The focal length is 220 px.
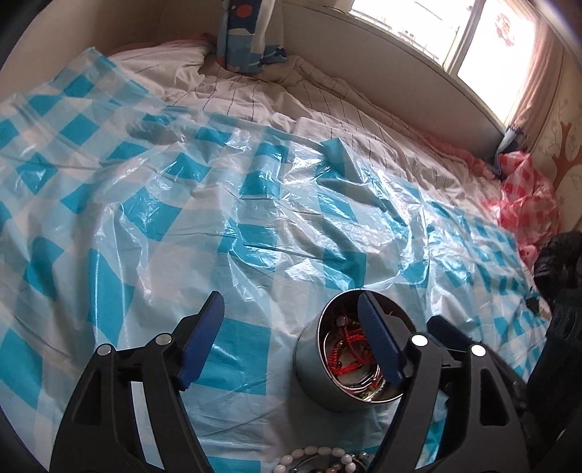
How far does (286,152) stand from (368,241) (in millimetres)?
217

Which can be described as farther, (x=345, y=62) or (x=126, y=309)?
(x=345, y=62)

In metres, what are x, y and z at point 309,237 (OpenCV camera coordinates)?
(0.023, 0.000, 0.258)

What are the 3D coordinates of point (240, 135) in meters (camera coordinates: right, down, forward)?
(-0.090, -0.186, 0.377)

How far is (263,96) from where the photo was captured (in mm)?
566

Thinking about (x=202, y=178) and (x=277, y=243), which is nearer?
(x=277, y=243)

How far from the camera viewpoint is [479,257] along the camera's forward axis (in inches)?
15.12

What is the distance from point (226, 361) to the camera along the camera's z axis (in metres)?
0.136

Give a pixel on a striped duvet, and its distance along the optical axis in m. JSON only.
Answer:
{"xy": [327, 109], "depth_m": 0.657}

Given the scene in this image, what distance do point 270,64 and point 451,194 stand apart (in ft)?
2.671

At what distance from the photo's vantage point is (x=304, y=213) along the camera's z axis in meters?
0.284

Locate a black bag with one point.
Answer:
(560,254)

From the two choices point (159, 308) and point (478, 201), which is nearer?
point (159, 308)

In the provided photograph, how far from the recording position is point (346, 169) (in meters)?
0.397

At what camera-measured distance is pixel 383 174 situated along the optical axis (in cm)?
45.2

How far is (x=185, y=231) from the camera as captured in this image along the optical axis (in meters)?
0.199

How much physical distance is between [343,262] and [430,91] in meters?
1.050

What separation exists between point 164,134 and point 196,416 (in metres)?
0.376

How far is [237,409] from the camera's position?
115 millimetres

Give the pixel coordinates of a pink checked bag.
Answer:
(527, 196)
